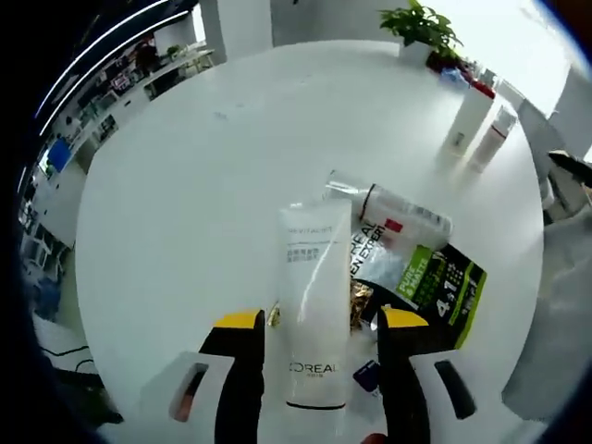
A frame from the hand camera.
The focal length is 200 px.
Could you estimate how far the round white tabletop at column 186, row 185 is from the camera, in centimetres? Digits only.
20.6
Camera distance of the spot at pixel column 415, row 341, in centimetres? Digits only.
6.4
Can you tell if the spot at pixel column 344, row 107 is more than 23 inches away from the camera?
No
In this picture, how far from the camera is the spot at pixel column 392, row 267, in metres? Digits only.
0.156
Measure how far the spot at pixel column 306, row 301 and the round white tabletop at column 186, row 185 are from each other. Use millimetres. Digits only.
206
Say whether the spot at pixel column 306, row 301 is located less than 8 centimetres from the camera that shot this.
No
